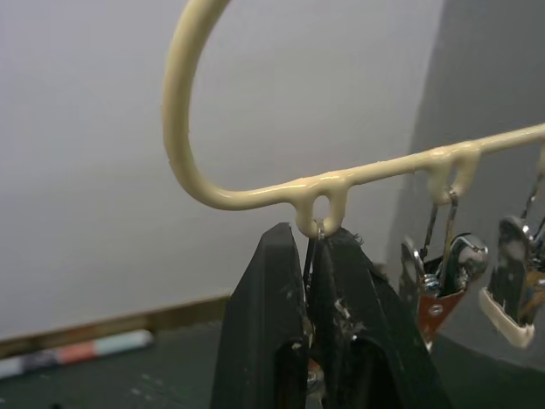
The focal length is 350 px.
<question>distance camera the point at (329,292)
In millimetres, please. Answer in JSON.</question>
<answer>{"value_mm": 69}</answer>
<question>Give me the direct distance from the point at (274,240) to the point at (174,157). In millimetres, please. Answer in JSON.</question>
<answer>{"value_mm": 30}</answer>
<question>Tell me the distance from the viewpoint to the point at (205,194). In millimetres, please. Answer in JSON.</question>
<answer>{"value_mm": 78}</answer>
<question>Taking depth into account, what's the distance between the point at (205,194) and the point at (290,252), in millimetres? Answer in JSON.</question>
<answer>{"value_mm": 23}</answer>
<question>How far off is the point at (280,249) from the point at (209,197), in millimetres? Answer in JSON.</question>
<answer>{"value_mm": 20}</answer>
